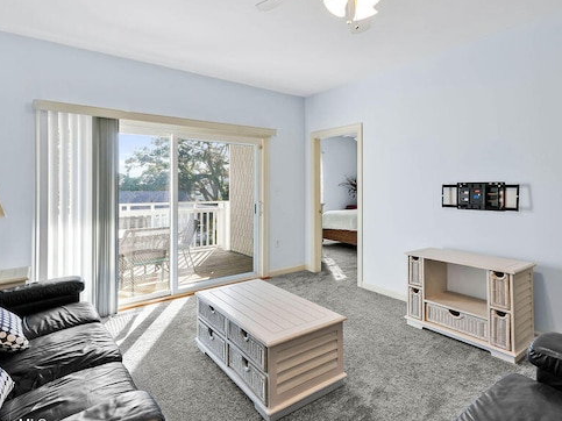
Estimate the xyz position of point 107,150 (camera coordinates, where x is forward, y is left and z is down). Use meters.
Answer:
(3.37, 1.68, -0.59)

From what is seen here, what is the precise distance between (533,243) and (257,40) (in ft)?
9.66

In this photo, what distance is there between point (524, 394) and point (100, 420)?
1.54 m

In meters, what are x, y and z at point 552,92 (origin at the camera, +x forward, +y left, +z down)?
(2.36, -2.14, -0.93)

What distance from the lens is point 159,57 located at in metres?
3.43

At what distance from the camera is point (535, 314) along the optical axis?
254 centimetres

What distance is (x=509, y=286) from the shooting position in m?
2.27

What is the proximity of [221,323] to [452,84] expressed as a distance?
2982mm

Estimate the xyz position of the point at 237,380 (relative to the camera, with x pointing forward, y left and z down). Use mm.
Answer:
(2143, 259, 1068)

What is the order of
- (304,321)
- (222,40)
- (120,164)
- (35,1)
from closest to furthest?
1. (304,321)
2. (35,1)
3. (222,40)
4. (120,164)

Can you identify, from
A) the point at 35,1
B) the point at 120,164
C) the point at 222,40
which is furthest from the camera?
the point at 120,164

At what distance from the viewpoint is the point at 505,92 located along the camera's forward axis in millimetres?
2646

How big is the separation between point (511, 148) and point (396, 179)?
1205 millimetres

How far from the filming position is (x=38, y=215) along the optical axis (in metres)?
3.15

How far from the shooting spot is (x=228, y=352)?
7.49 feet

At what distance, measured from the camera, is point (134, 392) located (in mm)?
1227

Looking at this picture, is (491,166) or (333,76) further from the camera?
(333,76)

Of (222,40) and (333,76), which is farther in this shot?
(333,76)

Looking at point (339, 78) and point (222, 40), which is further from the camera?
point (339, 78)

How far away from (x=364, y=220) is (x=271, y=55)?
7.16 feet

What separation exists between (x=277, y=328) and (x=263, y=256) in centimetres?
264

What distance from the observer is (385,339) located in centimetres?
272

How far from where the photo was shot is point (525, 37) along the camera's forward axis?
2488mm
